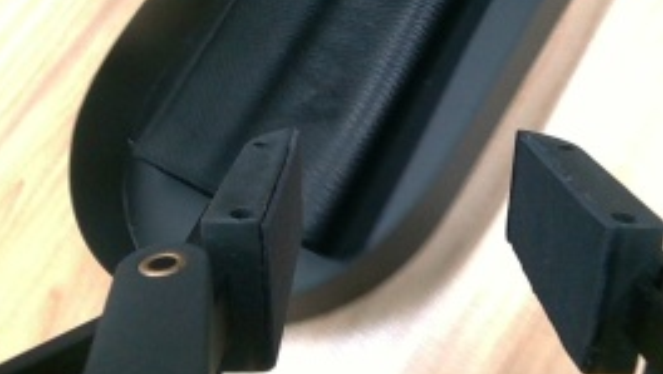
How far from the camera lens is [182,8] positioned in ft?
0.793

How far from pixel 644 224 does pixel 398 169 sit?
121 millimetres

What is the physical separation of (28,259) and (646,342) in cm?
23.9

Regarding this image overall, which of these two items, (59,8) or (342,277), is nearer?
(342,277)

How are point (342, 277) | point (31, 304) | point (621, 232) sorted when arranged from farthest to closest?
point (31, 304) > point (342, 277) > point (621, 232)

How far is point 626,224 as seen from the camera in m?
0.070

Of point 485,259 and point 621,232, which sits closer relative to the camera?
point 621,232

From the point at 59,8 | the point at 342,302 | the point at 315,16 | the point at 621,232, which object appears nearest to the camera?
the point at 621,232

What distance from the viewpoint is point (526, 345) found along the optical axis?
0.158 metres

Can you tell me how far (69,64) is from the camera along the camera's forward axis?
0.285 meters

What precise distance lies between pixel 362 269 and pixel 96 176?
0.117m

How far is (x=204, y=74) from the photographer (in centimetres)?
21.7

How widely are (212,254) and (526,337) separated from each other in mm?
115

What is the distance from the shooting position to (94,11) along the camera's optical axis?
296 millimetres

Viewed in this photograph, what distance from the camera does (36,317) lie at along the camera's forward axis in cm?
22.7

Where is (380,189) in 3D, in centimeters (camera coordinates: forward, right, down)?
(18.8, 1.7, 0.1)

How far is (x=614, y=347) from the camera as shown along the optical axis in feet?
0.252

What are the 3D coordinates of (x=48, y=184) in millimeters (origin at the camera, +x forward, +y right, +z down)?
(254, -129, -2)

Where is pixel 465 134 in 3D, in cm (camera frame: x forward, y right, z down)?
(16.4, 4.1, -1.6)

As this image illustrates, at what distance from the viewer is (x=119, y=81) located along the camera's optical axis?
22.8 cm

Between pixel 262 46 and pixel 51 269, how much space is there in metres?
0.128

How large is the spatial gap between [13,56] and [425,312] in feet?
0.888

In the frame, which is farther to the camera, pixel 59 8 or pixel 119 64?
pixel 59 8
